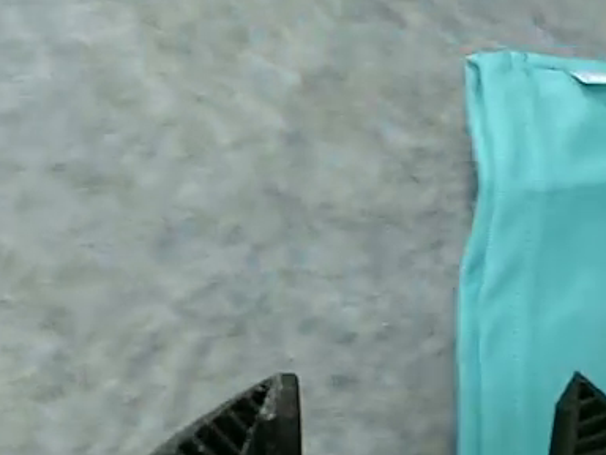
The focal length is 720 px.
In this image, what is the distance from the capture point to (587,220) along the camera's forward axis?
20.9 centimetres

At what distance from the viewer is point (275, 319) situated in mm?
210

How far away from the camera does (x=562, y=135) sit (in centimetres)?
22.2

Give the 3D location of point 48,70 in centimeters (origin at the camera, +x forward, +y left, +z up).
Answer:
(22.7, 7.8, 4.8)

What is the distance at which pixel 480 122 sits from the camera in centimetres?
22.8

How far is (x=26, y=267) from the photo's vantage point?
0.688ft

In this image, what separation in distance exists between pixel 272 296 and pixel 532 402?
82mm

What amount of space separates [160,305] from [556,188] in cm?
12.1

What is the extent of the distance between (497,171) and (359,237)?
0.047 m

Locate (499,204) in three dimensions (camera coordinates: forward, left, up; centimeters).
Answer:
(21.4, -5.9, 0.7)

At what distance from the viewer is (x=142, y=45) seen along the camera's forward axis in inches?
9.10

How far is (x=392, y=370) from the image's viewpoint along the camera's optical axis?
0.208m

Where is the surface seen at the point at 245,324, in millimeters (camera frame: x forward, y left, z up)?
(209, 17, -28)

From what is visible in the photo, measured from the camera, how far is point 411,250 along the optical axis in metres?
0.218

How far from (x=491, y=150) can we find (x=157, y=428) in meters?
0.130

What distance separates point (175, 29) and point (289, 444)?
0.154 meters

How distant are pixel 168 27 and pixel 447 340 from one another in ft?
0.428

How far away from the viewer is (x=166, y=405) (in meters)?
0.202
